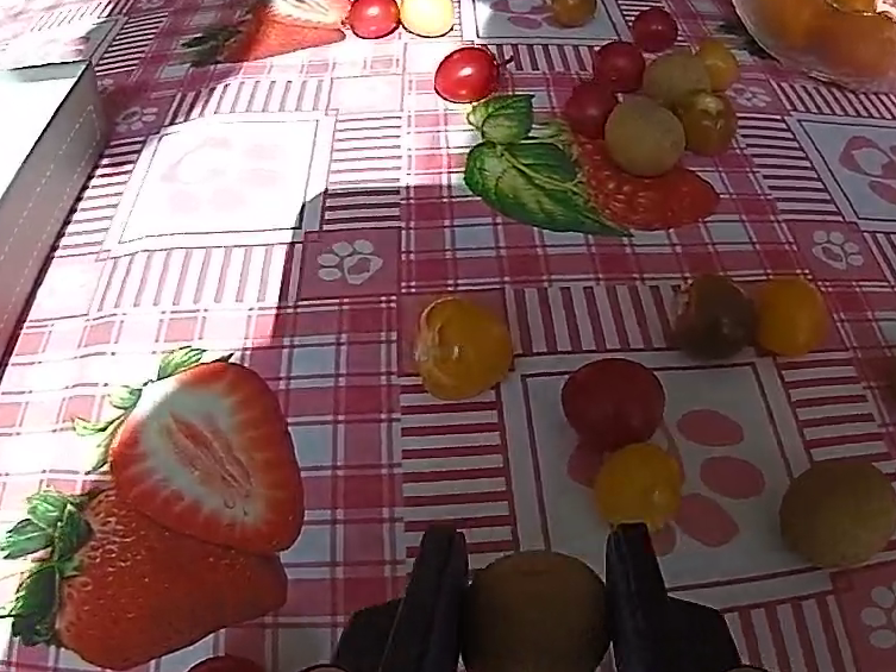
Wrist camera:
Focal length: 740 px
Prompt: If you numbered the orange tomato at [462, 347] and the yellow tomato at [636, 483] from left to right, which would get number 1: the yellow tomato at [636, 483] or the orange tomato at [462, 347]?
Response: the orange tomato

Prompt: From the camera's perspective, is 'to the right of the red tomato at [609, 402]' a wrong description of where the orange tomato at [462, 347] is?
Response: yes

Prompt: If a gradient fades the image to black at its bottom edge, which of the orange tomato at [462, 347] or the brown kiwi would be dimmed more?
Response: the brown kiwi

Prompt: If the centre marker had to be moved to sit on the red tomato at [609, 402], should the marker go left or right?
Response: right

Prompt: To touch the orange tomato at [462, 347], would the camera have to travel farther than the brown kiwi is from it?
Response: yes

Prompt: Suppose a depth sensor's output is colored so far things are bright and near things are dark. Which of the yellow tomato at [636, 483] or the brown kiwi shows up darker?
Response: the brown kiwi

